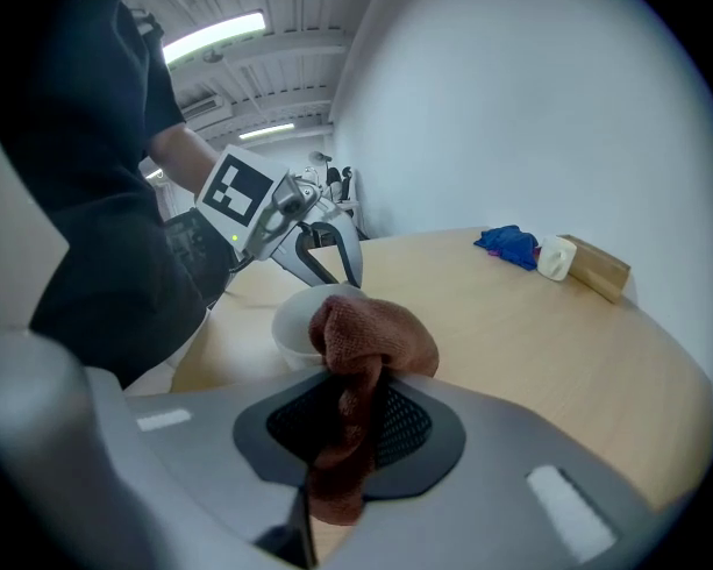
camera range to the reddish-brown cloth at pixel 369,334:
9.3 centimeters
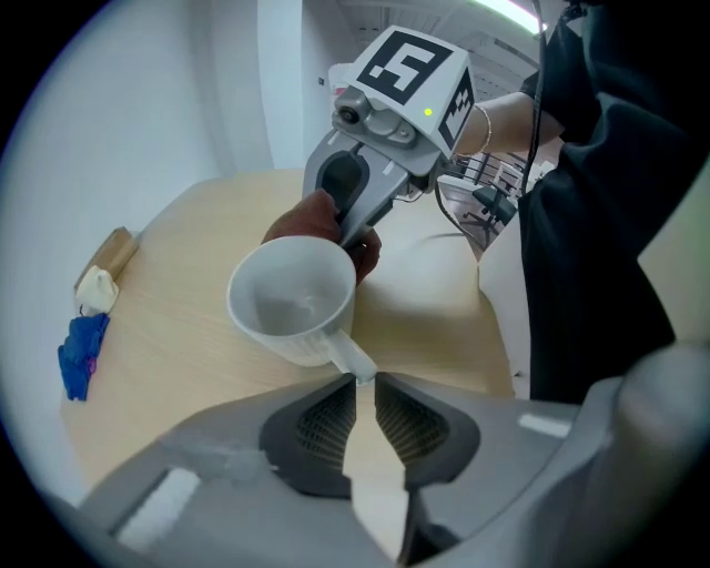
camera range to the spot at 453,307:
20.7 centimeters
